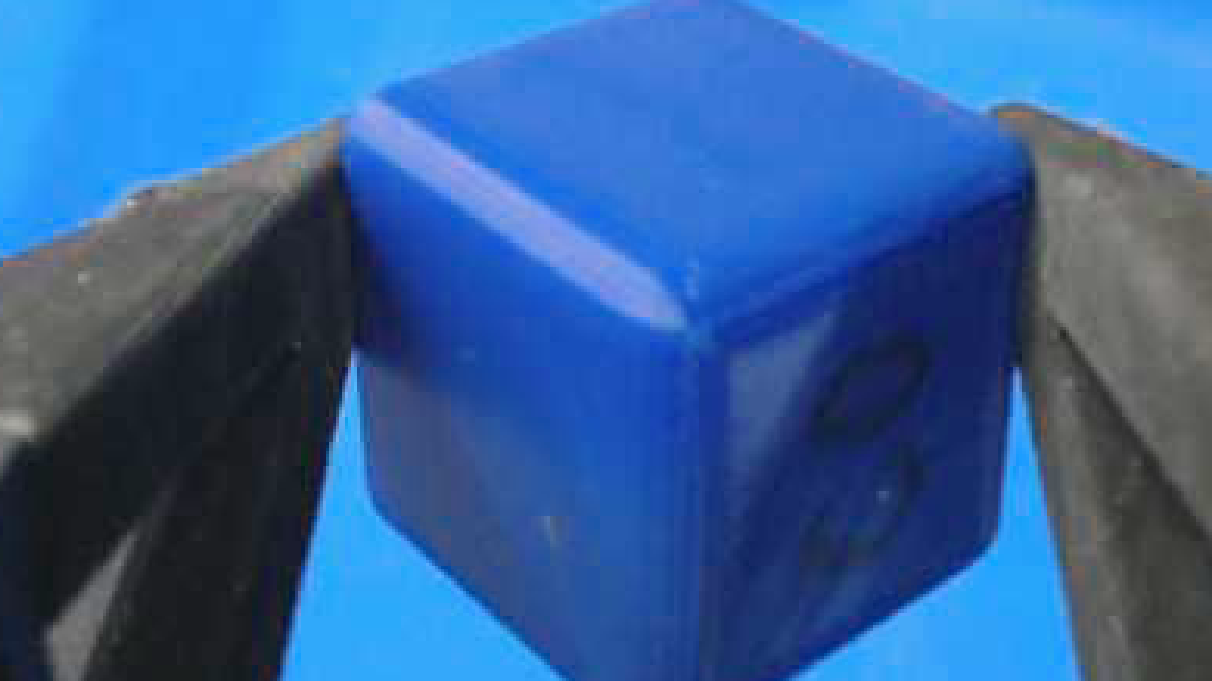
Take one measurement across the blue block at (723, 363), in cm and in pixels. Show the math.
True size ≈ 4.6 cm
Edges: (365, 389), (1010, 343)
Size in the image = √((1010 − 365)² + (389 − 343)²) = 647 px
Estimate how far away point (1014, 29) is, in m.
0.669
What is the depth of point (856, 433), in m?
0.129
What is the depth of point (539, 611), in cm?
13.6
